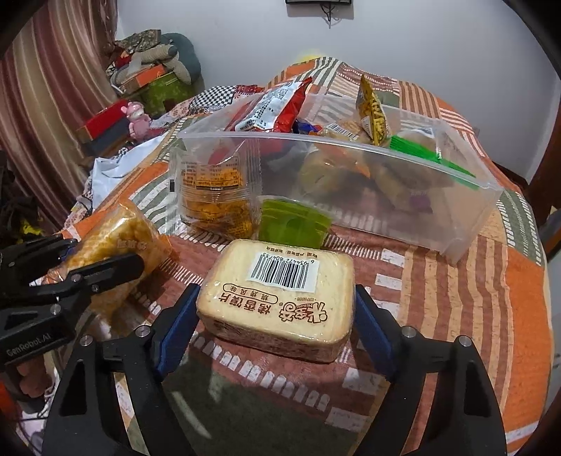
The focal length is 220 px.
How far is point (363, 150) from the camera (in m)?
0.11
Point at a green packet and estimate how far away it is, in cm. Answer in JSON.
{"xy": [291, 224], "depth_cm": 14.1}
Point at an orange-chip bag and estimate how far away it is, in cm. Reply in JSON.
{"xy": [214, 196], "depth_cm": 14.6}
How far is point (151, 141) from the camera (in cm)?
63.3
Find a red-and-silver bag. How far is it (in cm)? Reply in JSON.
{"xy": [276, 105], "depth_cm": 16.5}
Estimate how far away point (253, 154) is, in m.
0.14
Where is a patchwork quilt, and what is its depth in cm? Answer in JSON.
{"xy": [455, 281], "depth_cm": 12.7}
